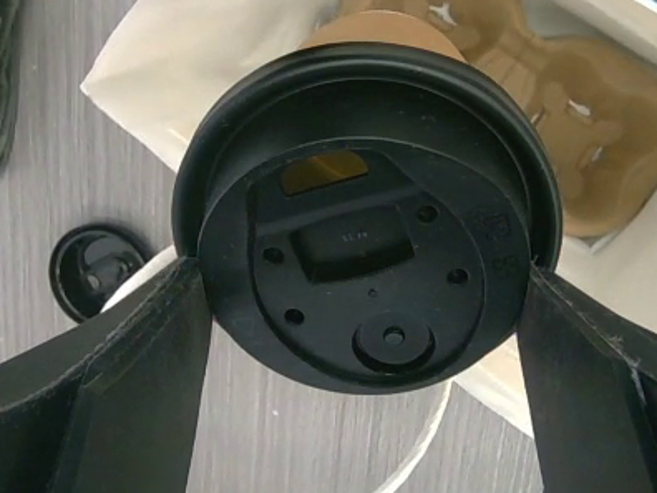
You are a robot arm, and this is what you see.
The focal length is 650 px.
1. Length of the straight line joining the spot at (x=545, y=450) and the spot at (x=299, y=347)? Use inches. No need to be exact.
2 inches.
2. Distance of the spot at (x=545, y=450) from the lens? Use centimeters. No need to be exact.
12 centimeters.
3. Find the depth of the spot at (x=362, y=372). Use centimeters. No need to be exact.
16 centimeters.
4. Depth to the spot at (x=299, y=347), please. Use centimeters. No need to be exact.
15 centimeters.
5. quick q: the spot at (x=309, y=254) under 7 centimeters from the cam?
No.
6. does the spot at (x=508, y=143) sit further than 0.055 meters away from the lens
Yes.
